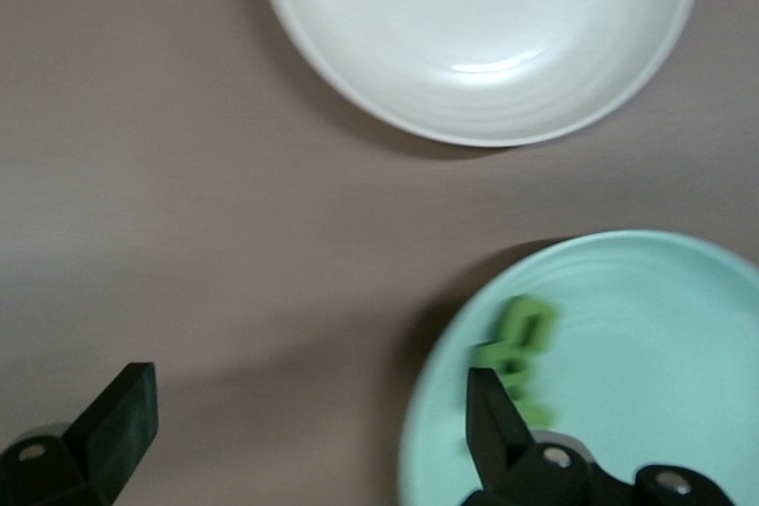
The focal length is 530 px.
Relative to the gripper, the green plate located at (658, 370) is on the right.
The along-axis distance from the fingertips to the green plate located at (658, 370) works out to 8.1 centimetres.
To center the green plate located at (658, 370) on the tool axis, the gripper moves 15.8 centimetres to the right and 2.9 centimetres down.
